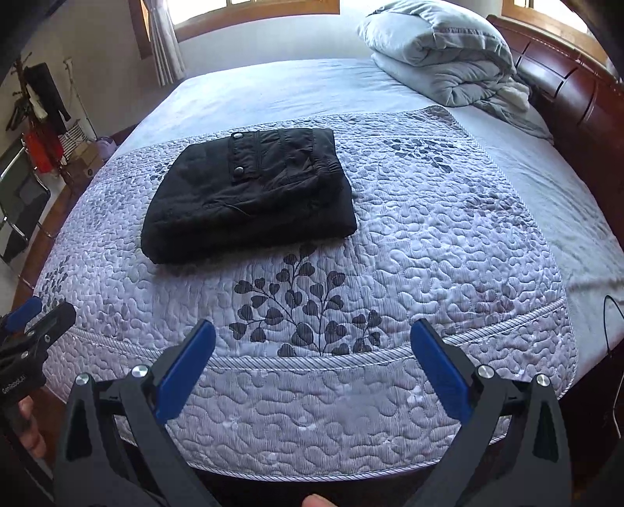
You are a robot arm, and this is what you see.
From the camera's point of view, is point (330, 346) or point (318, 413) farther away? Answer: Point (330, 346)
how far away is point (364, 211) from the camera in this shot Answer: About 0.380m
Is point (290, 423) further back in the scene than point (442, 273)? Answer: Nope
What is the depth value of point (488, 341)? Answer: About 0.256m
Depth to point (328, 112), please. Answer: About 0.639m
